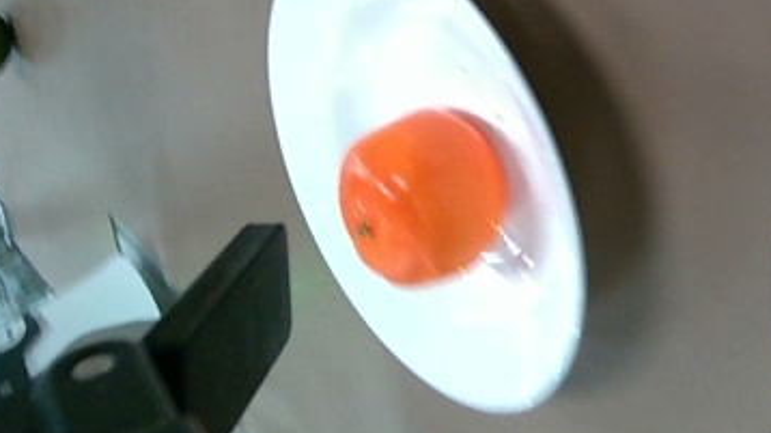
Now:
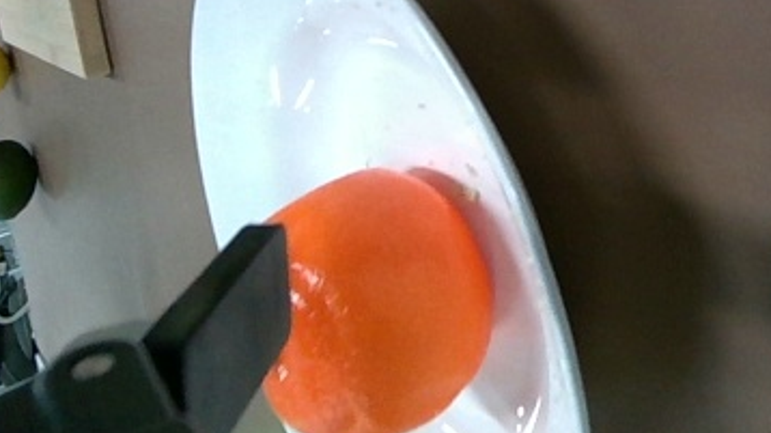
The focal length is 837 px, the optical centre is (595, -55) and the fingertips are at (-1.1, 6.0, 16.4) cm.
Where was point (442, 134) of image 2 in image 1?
[479, 91]
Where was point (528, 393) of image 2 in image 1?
[536, 252]
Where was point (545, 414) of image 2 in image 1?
[550, 268]
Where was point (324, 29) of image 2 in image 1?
[387, 6]
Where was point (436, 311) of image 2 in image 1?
[471, 203]
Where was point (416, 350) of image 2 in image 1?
[464, 226]
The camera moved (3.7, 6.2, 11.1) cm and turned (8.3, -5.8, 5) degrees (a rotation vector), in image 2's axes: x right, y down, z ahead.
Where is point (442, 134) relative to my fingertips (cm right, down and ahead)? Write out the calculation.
Match in image 1: (479, 91)
Lens distortion: small
Corrected for the turn = (479, 91) rotated by (-8.3, 5.8, -5) degrees = (581, 225)
Shift in x = 581 - 442 = 139 px
Pixels from centre = 581 - 595 = -14 px
Depth = (focal length · move right - pixels from centre · move ahead) / shift = (837 · 3.7 - (-14) · 11.1) / 139 = (3096.9 - (-155.4)) / 139 = 3252.3 / 139 = 23.4 cm
Right of the camera = (x - centre x) · depth / focal length = (442 - 595) · 23.4 / 837 = -4.3 cm
Down from the camera = (y - centre y) · depth / focal length = (134 - (-55)) · 23.4 / 837 = 5.3 cm
From the fingertips = (right, down, depth) - fingertips = (-4.3, 5.3, 23.4) - (-1.1, 6.0, 16.4) = (-3.2, -0.7, 7.0) cm
Is that point where the fingertips would close? no
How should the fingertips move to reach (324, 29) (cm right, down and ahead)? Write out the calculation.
Match in image 1: (387, 6)
Lens distortion: small
Corrected for the turn = (387, 6) rotated by (-8.3, 5.8, -5) degrees = (483, 142)
Shift in x = 483 - 324 = 159 px
Pixels from centre = 483 - 595 = -112 px
Depth = (focal length · move right - pixels from centre · move ahead) / shift = (837 · 3.7 - (-112) · 11.1) / 159 = (3096.9 - (-1243.2)) / 159 = 4340.1 / 159 = 27.3 cm
Right of the camera = (x - centre x) · depth / focal length = (324 - 595) · 27.3 / 837 = -8.8 cm
Down from the camera = (y - centre y) · depth / focal length = (29 - (-55)) · 27.3 / 837 = 2.7 cm
From the fingertips = (right, down, depth) - fingertips = (-8.8, 2.7, 27.3) - (-1.1, 6.0, 16.4) = (-7.7, -3.3, 10.9) cm
Is that point where the fingertips would close? no
